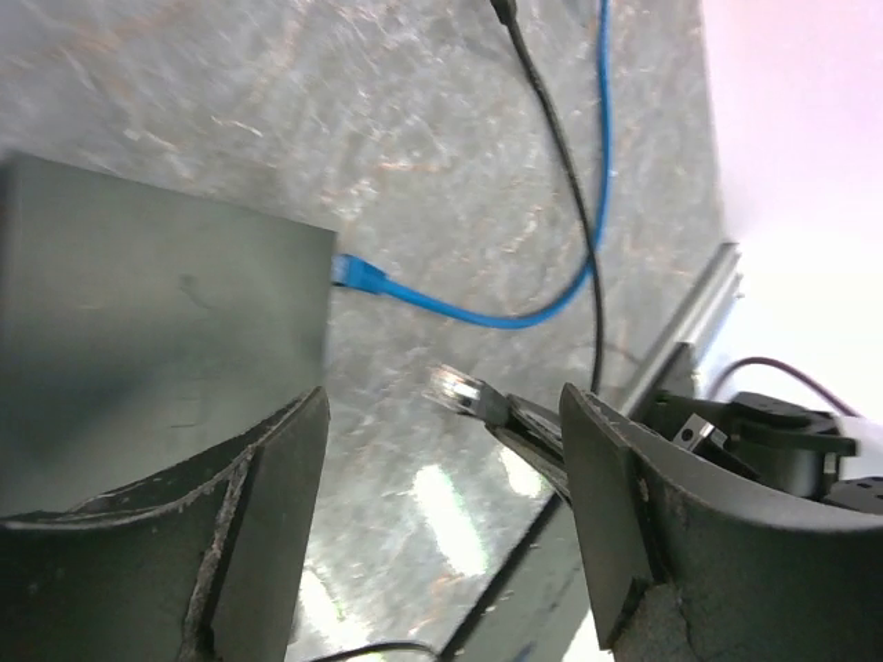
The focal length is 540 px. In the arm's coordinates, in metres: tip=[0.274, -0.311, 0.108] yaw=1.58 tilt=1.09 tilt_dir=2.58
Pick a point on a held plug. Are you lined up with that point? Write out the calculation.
Held plug: at (462, 390)
Spot straight below the gripper: (304, 378)
Offset right in the picture ≈ 0.028 m
Offset up in the picture ≈ -0.002 m
Picture right, in the arm's axes = (cos(yaw), sin(yaw)) = (cos(1.58), sin(1.58)) = (-0.009, 1.000)
Picture up, in the arm's axes = (-sin(yaw), cos(yaw)) = (-1.000, -0.009)
Move = offset right · picture right + offset up · picture up = 0.028 · (-0.009, 1.000) + (-0.002) · (-1.000, -0.009) = (0.002, 0.028) m
Goal = tip + move = (0.274, -0.311) + (0.002, 0.028) = (0.276, -0.283) m
Distance to move = √(0.002² + 0.028²) = 0.028 m
Lined up (within 0.02 m)? 0.028 ≥ 0.02, so no
